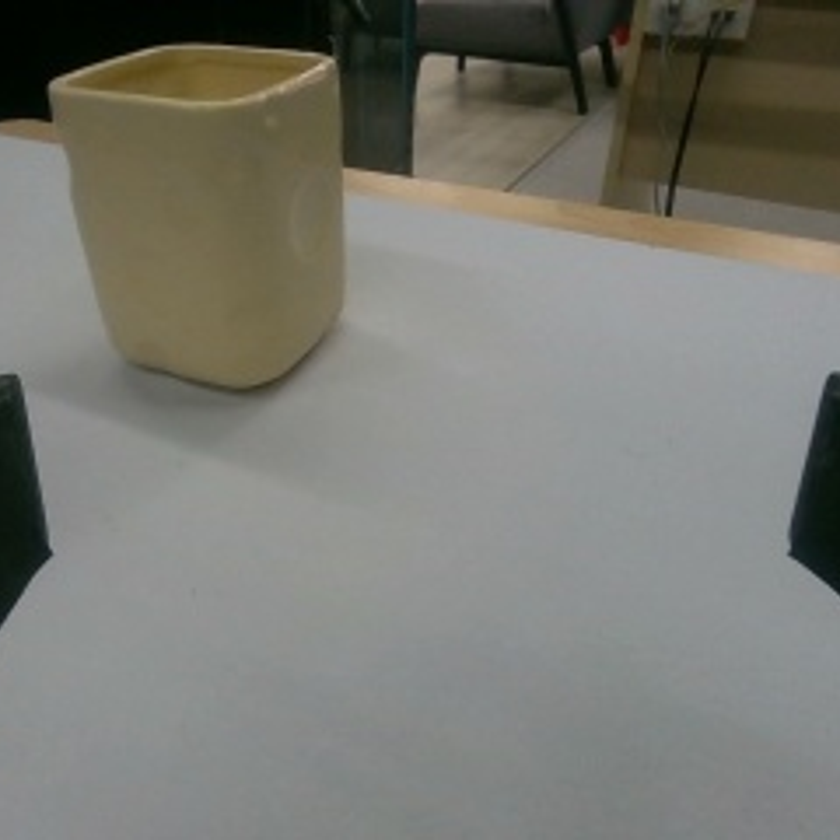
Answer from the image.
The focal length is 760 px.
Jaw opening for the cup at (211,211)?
9.8 centimeters
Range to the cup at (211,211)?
25.2 centimeters
